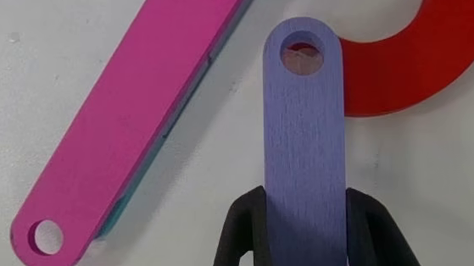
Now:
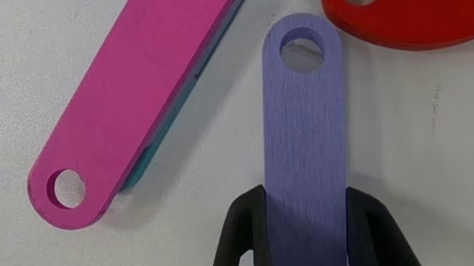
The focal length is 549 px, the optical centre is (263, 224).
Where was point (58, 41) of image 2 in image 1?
[41, 101]
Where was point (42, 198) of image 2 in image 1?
[24, 245]
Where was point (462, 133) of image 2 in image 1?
[403, 186]
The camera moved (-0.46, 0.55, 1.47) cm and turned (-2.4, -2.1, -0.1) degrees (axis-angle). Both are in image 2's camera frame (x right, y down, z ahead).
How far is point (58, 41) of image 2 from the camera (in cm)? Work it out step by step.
Same point in image 1: (41, 101)
Lens distortion: small
Without the rotation = (41, 101) rotated by (2.4, 2.1, 0.1) degrees = (62, 78)
Disparity in y = 78 - 41 = 37 px
Pixels from centre = 78 - 224 = -146 px
Depth = (focal length * move down - pixels from centre * move ahead) / disparity = (549 * 0.55 - (-146) * 1.47) / 37 = (301.95 - (-214.62)) / 37 = 516.57 / 37 = 14.0 cm
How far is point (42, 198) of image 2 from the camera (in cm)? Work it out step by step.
Same point in image 1: (24, 245)
Lens distortion: small
Without the rotation = (24, 245) rotated by (2.4, 2.1, 0.1) degrees = (48, 221)
Disparity in y = 221 - 198 = 23 px
Pixels from centre = 221 - 224 = -3 px
Depth = (focal length * move down - pixels from centre * move ahead) / disparity = (549 * 0.55 - (-3) * 1.47) / 23 = (301.95 - (-4.41)) / 23 = 306.36 / 23 = 13.3 cm
